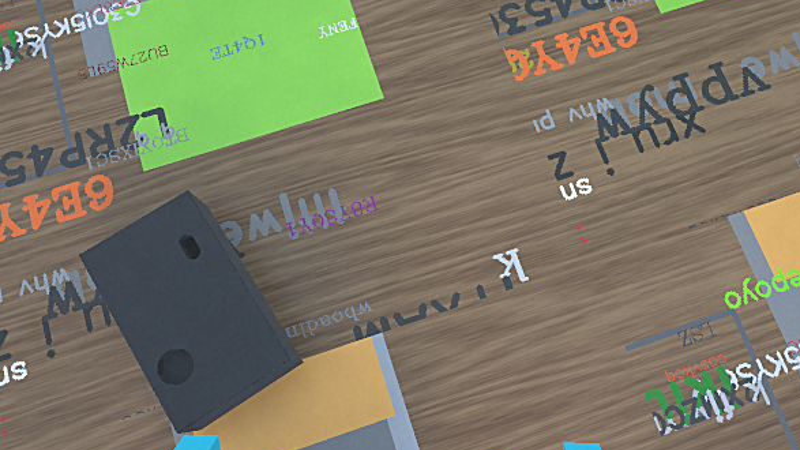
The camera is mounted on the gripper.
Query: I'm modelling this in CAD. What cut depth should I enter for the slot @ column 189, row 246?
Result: approximately 0.8 cm
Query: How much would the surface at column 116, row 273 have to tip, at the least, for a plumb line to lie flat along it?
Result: approximately 90 deg
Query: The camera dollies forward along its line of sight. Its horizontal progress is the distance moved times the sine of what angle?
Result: approximately 17 deg
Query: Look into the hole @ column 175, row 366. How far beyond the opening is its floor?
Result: approximately 0.5 cm
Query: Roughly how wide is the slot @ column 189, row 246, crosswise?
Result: approximately 0.7 cm
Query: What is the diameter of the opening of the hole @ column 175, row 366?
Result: approximately 1.6 cm
